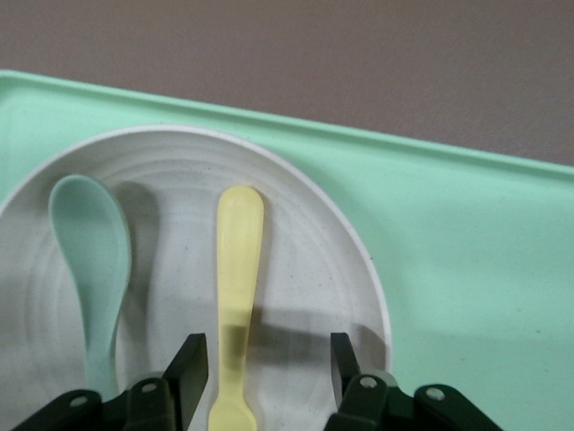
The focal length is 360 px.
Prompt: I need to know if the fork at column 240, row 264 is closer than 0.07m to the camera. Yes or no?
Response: No

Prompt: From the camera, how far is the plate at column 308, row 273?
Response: 0.18m

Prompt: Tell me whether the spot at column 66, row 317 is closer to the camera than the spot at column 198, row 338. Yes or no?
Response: No

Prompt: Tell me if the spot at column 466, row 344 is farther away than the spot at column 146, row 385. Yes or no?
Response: Yes

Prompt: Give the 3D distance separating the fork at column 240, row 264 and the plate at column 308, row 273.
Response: 0.03m

